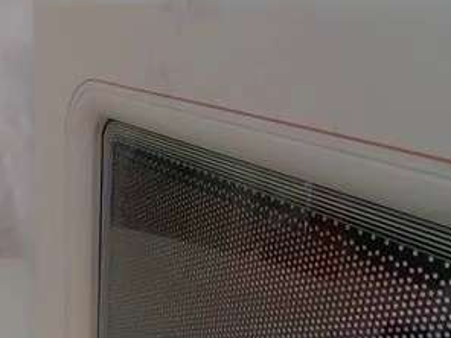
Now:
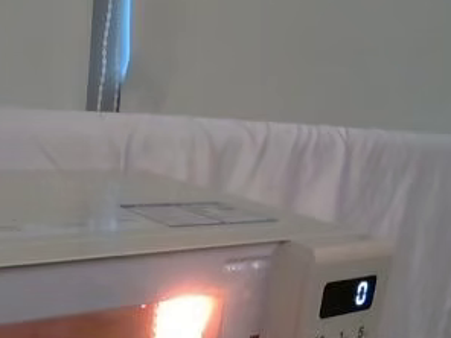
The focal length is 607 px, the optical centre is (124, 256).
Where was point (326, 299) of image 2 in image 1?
out of view
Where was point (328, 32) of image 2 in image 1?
out of view
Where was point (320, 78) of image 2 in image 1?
out of view
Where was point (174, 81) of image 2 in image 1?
out of view
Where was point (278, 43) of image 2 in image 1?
out of view
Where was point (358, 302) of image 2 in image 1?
out of view
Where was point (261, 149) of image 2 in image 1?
out of view
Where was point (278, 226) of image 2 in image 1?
out of view
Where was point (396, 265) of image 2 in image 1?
out of view
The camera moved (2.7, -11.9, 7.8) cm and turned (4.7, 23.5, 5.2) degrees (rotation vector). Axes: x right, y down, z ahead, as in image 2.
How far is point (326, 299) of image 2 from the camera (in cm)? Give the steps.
In image 1: out of view, so can't triangulate
Estimated depth ≈ 37.3 cm
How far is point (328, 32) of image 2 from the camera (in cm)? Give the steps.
In image 1: out of view, so can't triangulate
Estimated depth ≈ 112.7 cm
